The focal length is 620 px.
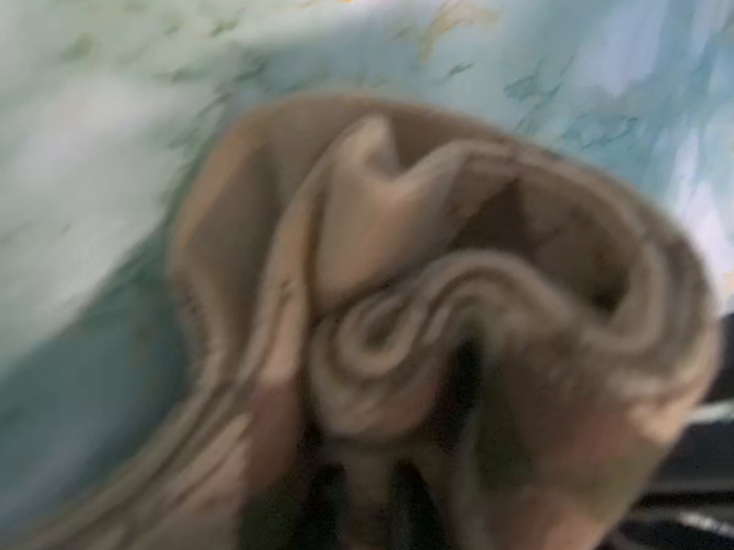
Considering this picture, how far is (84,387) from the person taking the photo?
0.080 m

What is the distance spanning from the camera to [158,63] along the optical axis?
0.076 meters

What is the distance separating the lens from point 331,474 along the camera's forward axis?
0.094 metres

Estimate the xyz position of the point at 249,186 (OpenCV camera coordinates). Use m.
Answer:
(-0.016, -0.012, 0.083)

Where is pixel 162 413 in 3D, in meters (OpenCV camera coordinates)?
(-0.027, 0.016, 0.088)

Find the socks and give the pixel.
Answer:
(447, 281)

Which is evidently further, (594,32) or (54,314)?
(594,32)

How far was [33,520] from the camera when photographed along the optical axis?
7.9 cm

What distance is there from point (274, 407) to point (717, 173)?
21.3cm

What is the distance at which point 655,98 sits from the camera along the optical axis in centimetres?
18.2

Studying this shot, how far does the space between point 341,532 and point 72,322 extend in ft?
0.137

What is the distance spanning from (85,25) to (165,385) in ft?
0.148

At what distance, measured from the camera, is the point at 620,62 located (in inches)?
6.41

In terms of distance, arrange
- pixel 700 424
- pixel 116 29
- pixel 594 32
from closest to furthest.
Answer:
1. pixel 116 29
2. pixel 700 424
3. pixel 594 32

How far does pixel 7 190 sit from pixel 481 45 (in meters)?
0.089

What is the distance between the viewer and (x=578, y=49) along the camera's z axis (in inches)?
5.77

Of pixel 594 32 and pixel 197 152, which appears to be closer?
pixel 197 152

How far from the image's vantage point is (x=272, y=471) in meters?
0.082
